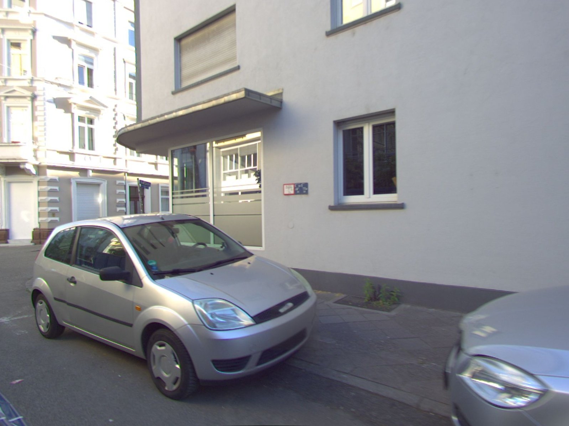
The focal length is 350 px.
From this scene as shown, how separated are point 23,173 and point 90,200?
3.53 metres

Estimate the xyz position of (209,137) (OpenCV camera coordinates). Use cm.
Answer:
(-167, -165, 787)

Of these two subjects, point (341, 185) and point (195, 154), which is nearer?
point (341, 185)

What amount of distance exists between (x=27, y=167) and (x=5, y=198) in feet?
7.83

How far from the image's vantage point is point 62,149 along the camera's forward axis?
18.9 meters

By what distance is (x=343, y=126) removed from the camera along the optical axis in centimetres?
615

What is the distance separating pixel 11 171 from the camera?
18.0m

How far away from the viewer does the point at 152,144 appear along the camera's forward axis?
923 cm

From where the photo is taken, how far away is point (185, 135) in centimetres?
837

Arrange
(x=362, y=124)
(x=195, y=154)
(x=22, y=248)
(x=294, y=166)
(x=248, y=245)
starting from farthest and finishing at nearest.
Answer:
(x=22, y=248)
(x=195, y=154)
(x=294, y=166)
(x=362, y=124)
(x=248, y=245)

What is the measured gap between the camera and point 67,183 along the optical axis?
753 inches

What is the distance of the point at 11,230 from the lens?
18.2 metres

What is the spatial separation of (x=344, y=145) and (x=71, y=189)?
1835 centimetres

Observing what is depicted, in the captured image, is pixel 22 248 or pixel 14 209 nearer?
pixel 22 248

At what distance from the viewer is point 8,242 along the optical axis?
17935 mm

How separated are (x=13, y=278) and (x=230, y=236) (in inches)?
291

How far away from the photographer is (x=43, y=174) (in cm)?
1826

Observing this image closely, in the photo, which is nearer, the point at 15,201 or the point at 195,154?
the point at 195,154

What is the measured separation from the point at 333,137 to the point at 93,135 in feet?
64.4

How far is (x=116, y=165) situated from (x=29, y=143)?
459cm

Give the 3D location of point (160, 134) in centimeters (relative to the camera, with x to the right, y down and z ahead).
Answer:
(-313, -194, 887)

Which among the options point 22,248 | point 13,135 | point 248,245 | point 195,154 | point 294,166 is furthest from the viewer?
point 13,135

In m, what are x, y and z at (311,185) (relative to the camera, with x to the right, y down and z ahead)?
(0.48, -0.48, 6.26)
